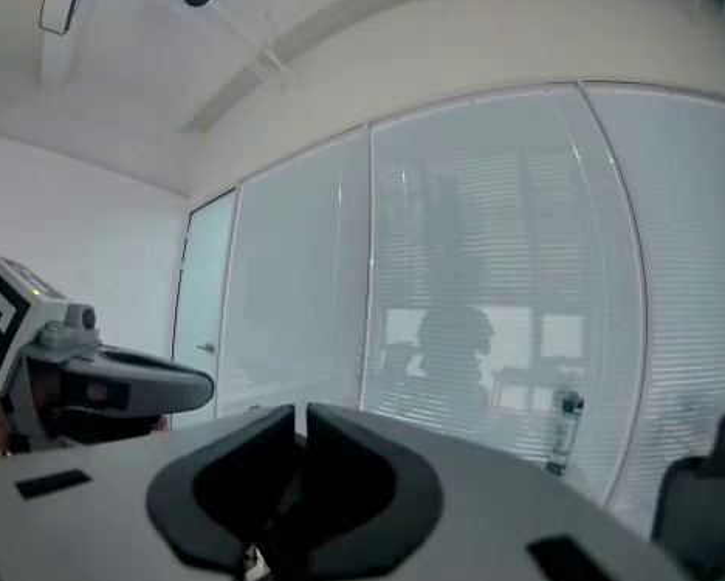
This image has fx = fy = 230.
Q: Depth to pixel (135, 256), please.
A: 1.57 m
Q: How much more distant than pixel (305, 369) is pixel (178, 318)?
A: 0.76 m
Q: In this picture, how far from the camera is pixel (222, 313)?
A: 1.50 m
